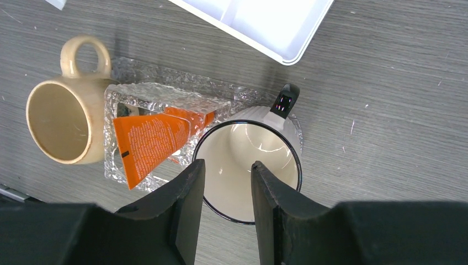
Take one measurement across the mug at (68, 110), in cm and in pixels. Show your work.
True size ≈ 13.2 cm
Opposite edges: (59, 161), (82, 35)
Apparent size = sqrt((82 - 59)^2 + (161 - 35)^2) = 128 px
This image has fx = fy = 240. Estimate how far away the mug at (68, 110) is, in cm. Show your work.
Depth = focal length * true size / apparent size = 240 * 13.2 / 128 = 24.8 cm
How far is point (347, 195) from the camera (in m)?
0.272
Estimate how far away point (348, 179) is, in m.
0.267
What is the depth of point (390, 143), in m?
0.246
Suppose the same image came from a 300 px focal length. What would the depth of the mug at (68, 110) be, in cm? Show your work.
Depth = focal length * true size / apparent size = 300 * 13.2 / 128 = 30.9 cm
